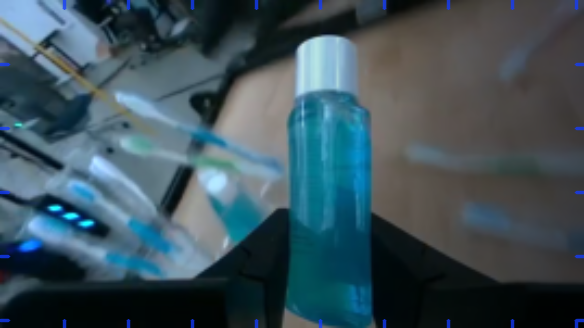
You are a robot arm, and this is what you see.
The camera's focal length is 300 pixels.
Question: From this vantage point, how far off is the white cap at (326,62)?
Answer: 9.3 cm

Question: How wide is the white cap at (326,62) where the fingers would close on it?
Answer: 2.0 cm

